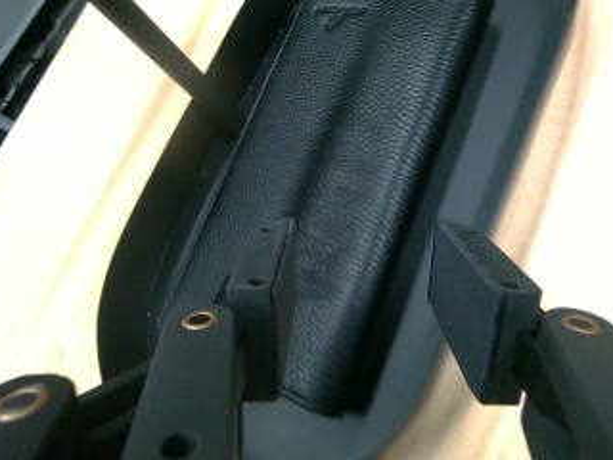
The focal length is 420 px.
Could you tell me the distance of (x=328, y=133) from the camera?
0.604 feet

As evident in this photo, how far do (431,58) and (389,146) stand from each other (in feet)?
0.143

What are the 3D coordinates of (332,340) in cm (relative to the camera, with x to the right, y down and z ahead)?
(1.0, 4.1, 15.4)

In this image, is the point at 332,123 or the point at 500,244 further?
the point at 332,123

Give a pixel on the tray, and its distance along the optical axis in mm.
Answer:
(148, 288), 215 mm

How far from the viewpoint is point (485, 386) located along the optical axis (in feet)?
0.250

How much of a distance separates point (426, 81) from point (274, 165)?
7.6 cm

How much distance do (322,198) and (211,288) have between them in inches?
2.66

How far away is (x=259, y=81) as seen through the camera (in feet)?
0.771

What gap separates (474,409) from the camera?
0.475 feet

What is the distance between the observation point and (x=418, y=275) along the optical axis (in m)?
0.165

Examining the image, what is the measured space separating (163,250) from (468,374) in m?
0.175

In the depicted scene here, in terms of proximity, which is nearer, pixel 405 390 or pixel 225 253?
pixel 405 390

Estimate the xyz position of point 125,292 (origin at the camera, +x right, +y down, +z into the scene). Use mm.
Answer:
(-87, 30, 205)

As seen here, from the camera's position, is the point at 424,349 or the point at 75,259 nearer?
the point at 424,349

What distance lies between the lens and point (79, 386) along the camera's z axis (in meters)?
0.222

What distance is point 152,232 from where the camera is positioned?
0.213 metres

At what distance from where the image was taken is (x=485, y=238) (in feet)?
0.302
